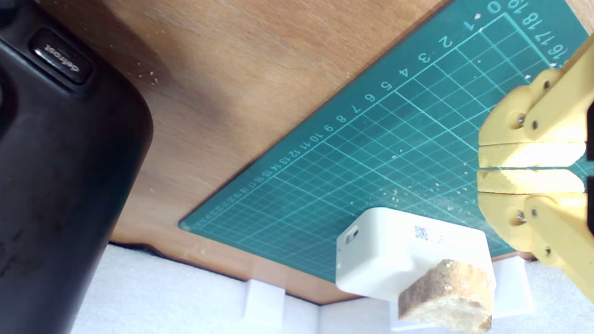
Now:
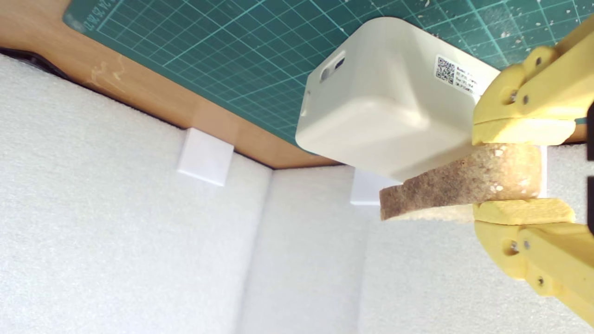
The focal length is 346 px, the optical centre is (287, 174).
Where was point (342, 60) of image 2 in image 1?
[357, 231]
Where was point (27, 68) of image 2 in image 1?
[140, 255]
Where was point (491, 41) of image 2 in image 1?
[443, 212]
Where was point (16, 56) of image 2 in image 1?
[133, 248]
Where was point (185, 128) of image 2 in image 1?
[246, 280]
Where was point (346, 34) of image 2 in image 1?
[356, 216]
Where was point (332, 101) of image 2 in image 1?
[355, 258]
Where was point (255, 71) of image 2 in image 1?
[300, 239]
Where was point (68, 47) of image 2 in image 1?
[174, 239]
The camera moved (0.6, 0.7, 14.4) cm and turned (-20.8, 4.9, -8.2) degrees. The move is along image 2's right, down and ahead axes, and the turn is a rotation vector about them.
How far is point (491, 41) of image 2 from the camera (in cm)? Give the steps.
Same point in image 1: (443, 212)
Lens distortion: small
With the camera's turn undone = (443, 212) rotated by (20.8, -4.9, 8.2) degrees = (413, 105)
Parallax in x = 413 − 491 = -78 px
Pixels from centre = 413 − 287 = 126 px
Depth = (focal length × move right − pixels from centre × move ahead) / parallax = (346 × 0.6 − 126 × 14.4) / (-78) = (207.6 − 1814.4) / (-78) = -1606.8 / (-78) = 20.6 cm
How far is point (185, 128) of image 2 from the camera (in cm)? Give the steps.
Same point in image 1: (246, 280)
Lens distortion: small
With the camera's turn undone = (246, 280) rotated by (20.8, -4.9, 8.2) degrees = (212, 143)
Parallax in x = 212 − 185 = 27 px
Pixels from centre = 212 − 287 = -75 px
Depth = (focal length × move right − pixels from centre × move ahead) / parallax = (346 × 0.6 − (-75) × 14.4) / 27 = (207.6 − (-1080)) / 27 = 1287.6 / 27 = 47.7 cm
